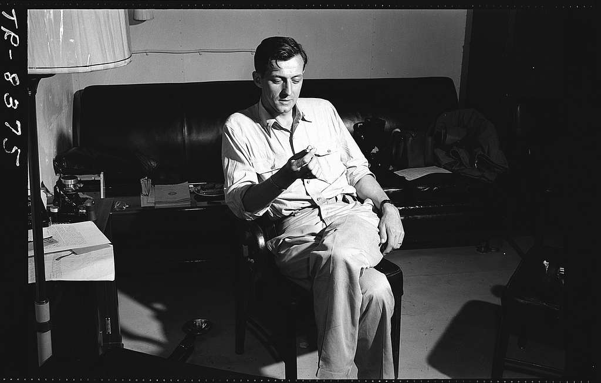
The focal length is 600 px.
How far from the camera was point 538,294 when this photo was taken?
216cm

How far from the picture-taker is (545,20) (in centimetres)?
380

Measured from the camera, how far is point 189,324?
2768 mm

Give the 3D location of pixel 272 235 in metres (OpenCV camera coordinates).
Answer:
(-0.11, 0.17, 2.39)

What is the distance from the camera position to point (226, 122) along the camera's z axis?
237 cm

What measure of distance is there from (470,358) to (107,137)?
2.37 metres

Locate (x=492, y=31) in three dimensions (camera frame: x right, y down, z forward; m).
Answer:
(1.34, -1.11, 4.16)

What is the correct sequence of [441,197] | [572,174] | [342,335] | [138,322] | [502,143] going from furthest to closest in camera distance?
[502,143] > [441,197] > [138,322] > [342,335] > [572,174]

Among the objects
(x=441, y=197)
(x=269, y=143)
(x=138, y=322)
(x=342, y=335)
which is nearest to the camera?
(x=342, y=335)

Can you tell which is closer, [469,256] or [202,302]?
[202,302]

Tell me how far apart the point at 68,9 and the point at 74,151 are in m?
1.94

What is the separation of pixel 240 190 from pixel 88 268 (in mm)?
633

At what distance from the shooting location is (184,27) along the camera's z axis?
4035 mm

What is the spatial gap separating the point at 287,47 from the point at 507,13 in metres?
2.36

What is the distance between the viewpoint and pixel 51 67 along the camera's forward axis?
133 cm

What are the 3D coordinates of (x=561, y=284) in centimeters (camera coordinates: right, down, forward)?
(96, 34, 218)

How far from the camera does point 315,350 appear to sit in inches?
102

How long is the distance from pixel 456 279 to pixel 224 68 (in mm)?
2120

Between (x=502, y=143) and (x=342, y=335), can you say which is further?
(x=502, y=143)

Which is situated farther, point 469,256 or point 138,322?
point 469,256

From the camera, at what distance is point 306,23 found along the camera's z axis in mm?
4180

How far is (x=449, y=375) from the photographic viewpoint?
2428 mm

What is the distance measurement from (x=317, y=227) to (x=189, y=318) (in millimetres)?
1000
